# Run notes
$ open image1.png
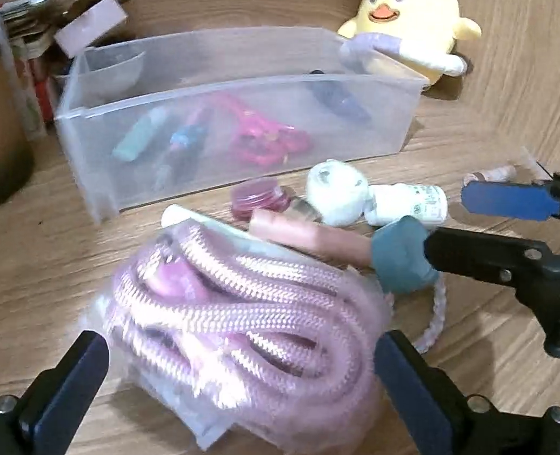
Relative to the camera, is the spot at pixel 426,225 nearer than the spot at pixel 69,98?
No
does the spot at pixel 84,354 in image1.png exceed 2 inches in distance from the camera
Yes
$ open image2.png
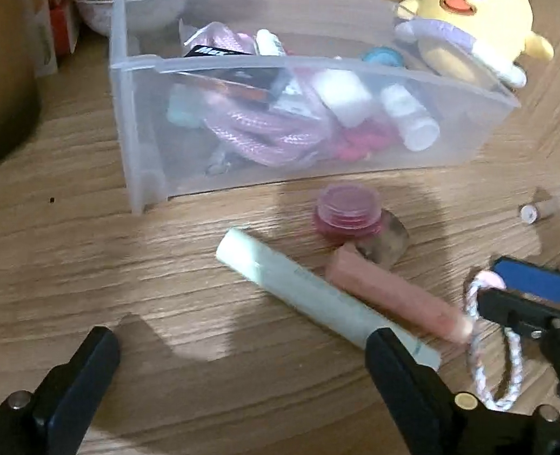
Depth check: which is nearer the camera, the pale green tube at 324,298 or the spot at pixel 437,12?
The pale green tube at 324,298
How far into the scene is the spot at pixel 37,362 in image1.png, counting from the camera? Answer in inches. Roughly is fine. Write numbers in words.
Five inches
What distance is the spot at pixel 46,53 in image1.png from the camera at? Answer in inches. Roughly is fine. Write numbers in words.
Nine inches
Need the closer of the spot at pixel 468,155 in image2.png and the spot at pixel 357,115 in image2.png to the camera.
The spot at pixel 357,115 in image2.png
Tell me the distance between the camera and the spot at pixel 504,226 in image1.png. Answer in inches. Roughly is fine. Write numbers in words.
Nine inches
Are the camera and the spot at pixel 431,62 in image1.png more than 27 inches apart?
No
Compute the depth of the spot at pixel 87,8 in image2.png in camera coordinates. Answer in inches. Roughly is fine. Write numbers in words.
Seven inches
